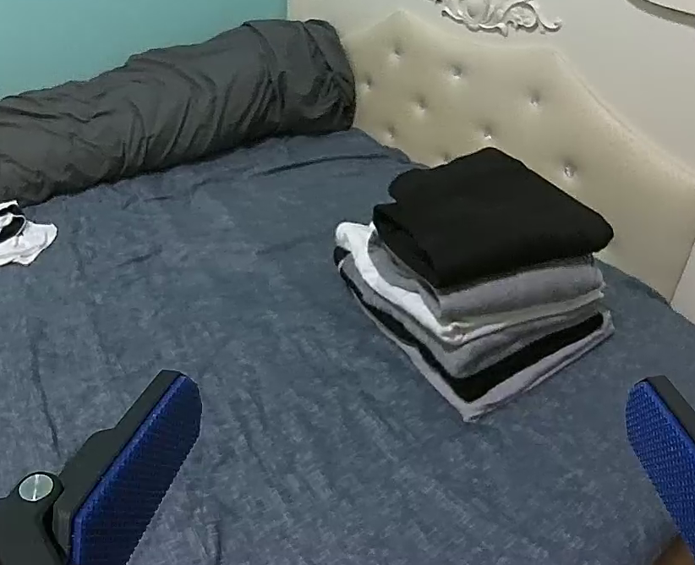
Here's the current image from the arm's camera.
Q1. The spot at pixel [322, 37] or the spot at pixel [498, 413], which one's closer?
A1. The spot at pixel [498, 413]

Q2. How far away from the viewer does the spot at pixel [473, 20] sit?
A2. 89.2 centimetres

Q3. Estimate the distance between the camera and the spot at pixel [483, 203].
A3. 59.1 centimetres

